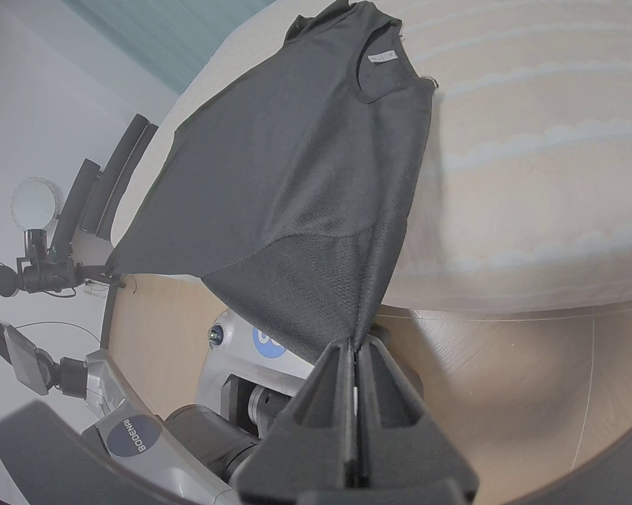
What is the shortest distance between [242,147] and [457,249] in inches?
10.70

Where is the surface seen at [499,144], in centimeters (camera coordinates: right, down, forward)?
(12.3, -7.0, 11.4)

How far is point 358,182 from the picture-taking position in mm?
150

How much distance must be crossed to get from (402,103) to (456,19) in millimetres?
188

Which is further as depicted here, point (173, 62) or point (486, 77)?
point (173, 62)

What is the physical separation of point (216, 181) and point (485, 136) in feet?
0.986

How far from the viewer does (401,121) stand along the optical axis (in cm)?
14.6

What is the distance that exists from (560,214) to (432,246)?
0.085 m

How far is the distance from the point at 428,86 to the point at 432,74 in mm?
37

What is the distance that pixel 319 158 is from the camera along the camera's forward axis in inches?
7.18

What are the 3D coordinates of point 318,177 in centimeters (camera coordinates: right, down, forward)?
(0.1, -5.8, 17.4)

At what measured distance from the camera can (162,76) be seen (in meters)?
1.812

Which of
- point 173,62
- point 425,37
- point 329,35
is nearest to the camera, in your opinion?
point 425,37

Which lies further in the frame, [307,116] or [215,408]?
[215,408]

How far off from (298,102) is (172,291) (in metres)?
1.322

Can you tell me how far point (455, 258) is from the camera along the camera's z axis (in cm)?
13.3

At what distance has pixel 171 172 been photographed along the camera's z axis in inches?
17.02

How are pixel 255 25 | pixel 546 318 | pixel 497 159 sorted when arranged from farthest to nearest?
pixel 255 25
pixel 546 318
pixel 497 159

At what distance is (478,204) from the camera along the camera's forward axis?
0.389ft

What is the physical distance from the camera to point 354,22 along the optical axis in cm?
23.5

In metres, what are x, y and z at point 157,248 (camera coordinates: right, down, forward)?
(-0.249, 0.000, 0.330)

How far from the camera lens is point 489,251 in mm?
119

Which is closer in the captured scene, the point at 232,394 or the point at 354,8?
the point at 354,8
